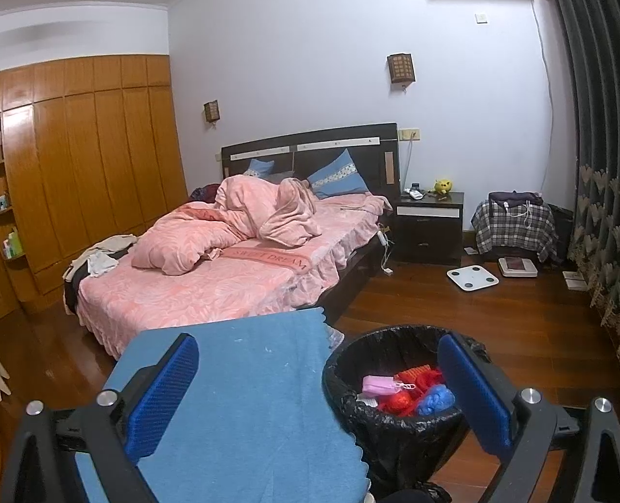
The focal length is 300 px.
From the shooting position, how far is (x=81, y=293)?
1384mm

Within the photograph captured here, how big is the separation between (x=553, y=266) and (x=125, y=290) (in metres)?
2.69

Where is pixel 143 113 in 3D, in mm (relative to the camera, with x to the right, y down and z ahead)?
(-2077, -1700, 2994)

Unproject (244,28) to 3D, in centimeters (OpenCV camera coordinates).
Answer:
(-72.8, -239.3, 249.4)

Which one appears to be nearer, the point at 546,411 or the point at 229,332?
the point at 546,411

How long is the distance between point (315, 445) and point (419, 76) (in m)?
2.43

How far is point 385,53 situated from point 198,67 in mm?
2309

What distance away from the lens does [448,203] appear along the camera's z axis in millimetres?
1852

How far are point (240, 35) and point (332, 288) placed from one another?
2883mm

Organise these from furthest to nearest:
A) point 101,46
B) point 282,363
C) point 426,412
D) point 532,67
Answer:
point 101,46, point 532,67, point 282,363, point 426,412

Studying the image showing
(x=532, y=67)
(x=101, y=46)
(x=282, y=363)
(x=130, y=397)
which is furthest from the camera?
(x=101, y=46)

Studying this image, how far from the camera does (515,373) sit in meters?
0.98

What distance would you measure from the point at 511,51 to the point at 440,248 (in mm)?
1670

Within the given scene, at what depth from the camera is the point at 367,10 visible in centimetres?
188.2

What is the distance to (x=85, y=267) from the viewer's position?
1.50 metres

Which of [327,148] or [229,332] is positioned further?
[327,148]

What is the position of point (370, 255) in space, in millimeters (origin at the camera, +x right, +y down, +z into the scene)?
(395, 29, 1923)

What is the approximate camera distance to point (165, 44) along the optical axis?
2.99 meters

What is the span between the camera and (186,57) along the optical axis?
117.68 inches

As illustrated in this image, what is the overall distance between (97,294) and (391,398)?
143.8cm

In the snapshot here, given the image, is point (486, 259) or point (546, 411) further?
point (486, 259)

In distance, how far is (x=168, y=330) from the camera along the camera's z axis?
82.0 cm

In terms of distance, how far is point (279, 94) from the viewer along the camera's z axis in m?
2.61
